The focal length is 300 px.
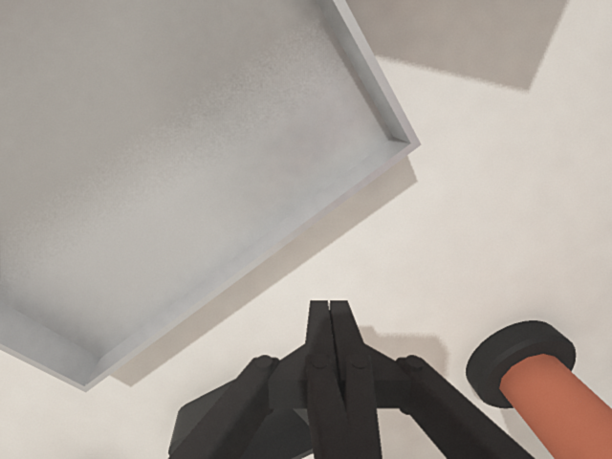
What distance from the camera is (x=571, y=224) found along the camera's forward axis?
216 millimetres

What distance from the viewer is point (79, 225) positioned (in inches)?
6.42

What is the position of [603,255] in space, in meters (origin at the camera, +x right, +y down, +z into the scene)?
(0.235, 0.021, 0.234)

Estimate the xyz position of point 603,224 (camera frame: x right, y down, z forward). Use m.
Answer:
(0.221, -0.004, 0.220)

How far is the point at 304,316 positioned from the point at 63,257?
15.3 centimetres

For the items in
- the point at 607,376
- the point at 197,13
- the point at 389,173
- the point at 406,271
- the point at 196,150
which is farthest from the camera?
the point at 607,376

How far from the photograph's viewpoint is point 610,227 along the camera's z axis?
0.222 meters

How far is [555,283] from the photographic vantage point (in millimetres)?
240

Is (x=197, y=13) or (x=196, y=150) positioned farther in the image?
(x=196, y=150)

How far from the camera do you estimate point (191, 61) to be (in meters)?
0.138

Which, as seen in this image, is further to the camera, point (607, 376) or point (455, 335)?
point (607, 376)

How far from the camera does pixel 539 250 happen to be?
22.2 centimetres

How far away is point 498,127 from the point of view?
0.176 meters

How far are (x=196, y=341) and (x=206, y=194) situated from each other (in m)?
0.114

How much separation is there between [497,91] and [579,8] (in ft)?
0.171

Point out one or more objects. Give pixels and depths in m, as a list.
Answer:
- tray (169, 160): 0.155 m

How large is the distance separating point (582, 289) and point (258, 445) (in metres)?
0.311

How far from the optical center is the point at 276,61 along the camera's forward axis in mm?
143
